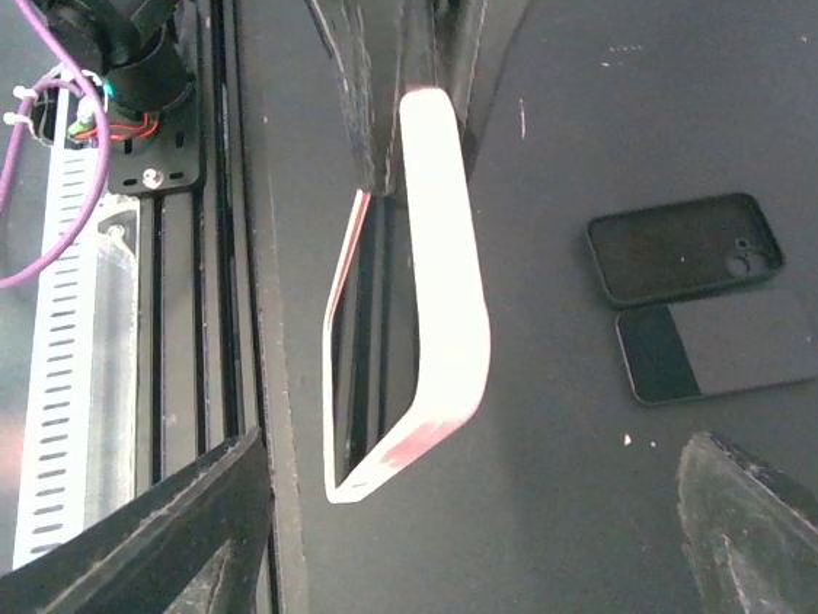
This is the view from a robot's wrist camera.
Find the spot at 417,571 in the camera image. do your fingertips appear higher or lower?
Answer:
higher
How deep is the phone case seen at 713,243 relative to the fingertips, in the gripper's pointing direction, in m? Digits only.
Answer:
0.342
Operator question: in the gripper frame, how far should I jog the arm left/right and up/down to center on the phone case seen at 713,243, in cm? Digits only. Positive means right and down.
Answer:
(19.1, 10.8)
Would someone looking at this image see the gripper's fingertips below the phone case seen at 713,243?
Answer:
yes
